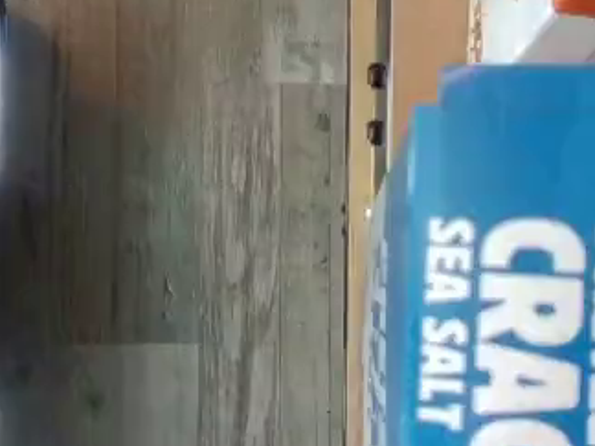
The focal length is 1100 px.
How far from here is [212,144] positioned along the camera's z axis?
3.433 feet

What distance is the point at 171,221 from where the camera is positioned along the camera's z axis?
1.043 m

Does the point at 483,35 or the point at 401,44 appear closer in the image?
the point at 483,35

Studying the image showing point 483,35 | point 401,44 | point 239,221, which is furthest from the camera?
point 239,221

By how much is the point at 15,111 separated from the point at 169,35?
0.158m

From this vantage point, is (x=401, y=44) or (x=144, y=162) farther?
(x=144, y=162)

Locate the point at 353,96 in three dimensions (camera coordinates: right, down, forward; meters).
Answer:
(0.050, -0.115, 0.995)

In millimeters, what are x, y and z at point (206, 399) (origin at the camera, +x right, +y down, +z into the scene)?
(-83, 162, 1033)

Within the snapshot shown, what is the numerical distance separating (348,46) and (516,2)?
2.631 ft

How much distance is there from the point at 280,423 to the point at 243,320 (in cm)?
10.0

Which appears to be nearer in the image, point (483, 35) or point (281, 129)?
point (483, 35)

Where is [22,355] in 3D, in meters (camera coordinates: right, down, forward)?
(-0.249, 0.120, 1.040)

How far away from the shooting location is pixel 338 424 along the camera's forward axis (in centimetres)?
102.7

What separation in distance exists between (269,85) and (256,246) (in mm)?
153

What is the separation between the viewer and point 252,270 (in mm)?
1038

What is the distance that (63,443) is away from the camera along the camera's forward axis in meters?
1.035

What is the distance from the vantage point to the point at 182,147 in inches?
41.22

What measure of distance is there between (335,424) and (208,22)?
1.296 ft

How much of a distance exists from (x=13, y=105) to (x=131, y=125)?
109mm

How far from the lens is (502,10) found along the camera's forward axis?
263 mm

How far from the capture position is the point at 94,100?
1.051 metres

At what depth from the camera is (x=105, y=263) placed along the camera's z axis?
3.422ft

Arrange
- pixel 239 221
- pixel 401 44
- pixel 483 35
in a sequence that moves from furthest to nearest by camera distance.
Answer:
pixel 239 221
pixel 401 44
pixel 483 35
